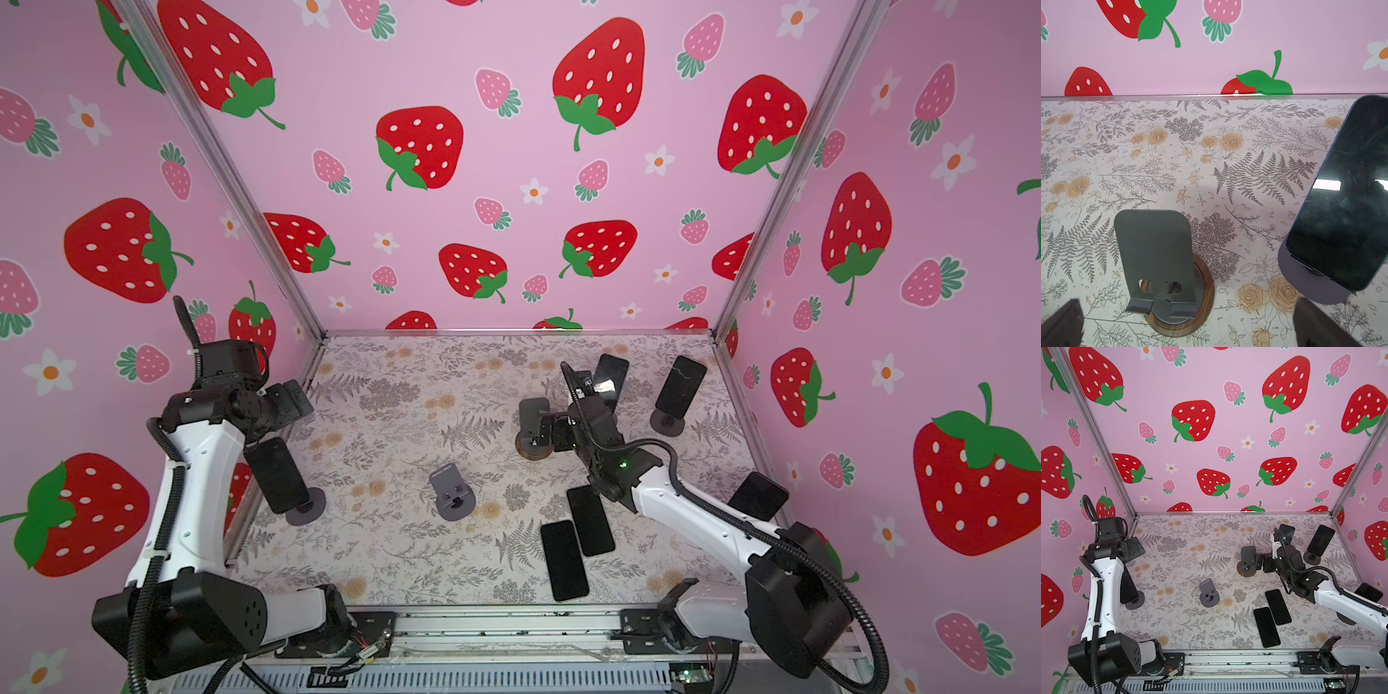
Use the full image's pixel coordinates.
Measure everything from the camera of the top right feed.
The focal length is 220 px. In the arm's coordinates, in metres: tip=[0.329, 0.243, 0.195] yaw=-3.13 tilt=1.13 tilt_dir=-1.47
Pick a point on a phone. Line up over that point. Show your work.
Phone: at (1378, 191)
Spot straight below the gripper: (1215, 343)
Error right in the picture ≈ 0.147 m
Error up in the picture ≈ 0.085 m
Picture right, in the arm's axes = (cos(yaw), sin(yaw)) = (cos(-3.13), sin(-3.13)) = (-1.000, -0.012)
Picture up, in the arm's axes = (-sin(yaw), cos(yaw)) = (0.012, -1.000)
Move = error right × picture right + error up × picture up = 0.147 × (-1.000, -0.012) + 0.085 × (0.012, -1.000) = (-0.146, -0.087) m
Target = tip + move = (0.329, 0.243) + (-0.146, -0.087) = (0.183, 0.156) m
Distance to move = √((-0.146)² + (-0.087)²) = 0.170 m
Already lined up (within 0.02 m)? 0.170 ≥ 0.02, so no
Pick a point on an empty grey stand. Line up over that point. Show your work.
Empty grey stand: at (1155, 261)
Spot straight below the gripper: (1215, 343)
Error right in the picture ≈ -0.042 m
Error up in the picture ≈ 0.053 m
Picture right, in the arm's axes = (cos(yaw), sin(yaw)) = (cos(-3.13), sin(-3.13)) = (-1.000, -0.012)
Picture up, in the arm's axes = (-sin(yaw), cos(yaw)) = (0.012, -1.000)
Move = error right × picture right + error up × picture up = -0.042 × (-1.000, -0.012) + 0.053 × (0.012, -1.000) = (0.043, -0.052) m
Target = tip + move = (0.329, 0.243) + (0.043, -0.052) = (0.372, 0.191) m
Distance to move = √(0.043² + (-0.052)²) = 0.067 m
Already lined up (within 0.02 m)? 0.067 ≥ 0.02, so no
